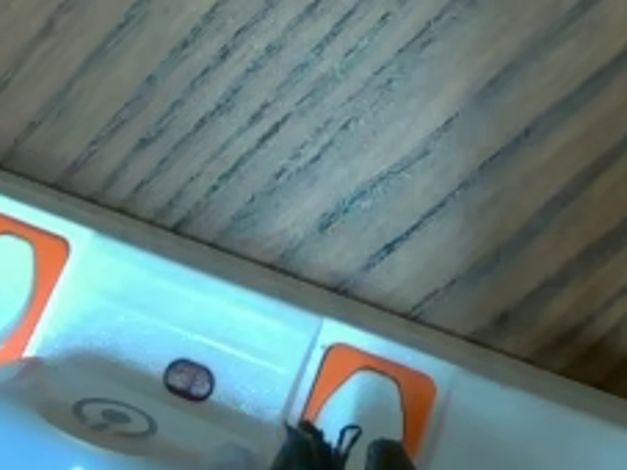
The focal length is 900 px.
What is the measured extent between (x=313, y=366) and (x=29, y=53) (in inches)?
2.97

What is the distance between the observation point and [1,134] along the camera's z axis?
15.5 cm

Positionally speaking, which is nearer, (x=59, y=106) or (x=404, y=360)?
(x=404, y=360)

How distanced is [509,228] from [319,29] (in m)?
0.044

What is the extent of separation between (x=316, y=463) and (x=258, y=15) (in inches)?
3.23

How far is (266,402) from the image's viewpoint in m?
0.122

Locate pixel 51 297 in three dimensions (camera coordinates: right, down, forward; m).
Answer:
(-0.036, 0.008, 0.127)

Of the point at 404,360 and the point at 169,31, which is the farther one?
the point at 169,31

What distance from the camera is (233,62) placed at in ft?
0.479

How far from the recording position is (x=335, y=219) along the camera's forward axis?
14.4cm

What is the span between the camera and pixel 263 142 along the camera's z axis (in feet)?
0.478

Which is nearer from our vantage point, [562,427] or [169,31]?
[562,427]

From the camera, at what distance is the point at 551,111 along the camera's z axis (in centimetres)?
13.6

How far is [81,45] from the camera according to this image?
0.151m

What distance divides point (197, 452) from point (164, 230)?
0.055 meters

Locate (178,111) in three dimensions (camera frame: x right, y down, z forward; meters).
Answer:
(-0.022, -0.020, 0.148)

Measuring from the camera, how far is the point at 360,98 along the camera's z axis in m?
0.142

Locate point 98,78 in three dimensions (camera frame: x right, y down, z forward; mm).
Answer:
(-36, -26, 151)

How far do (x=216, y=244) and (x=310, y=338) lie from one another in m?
0.032

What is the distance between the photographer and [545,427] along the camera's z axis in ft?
0.385

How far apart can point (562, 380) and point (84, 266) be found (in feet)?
0.231
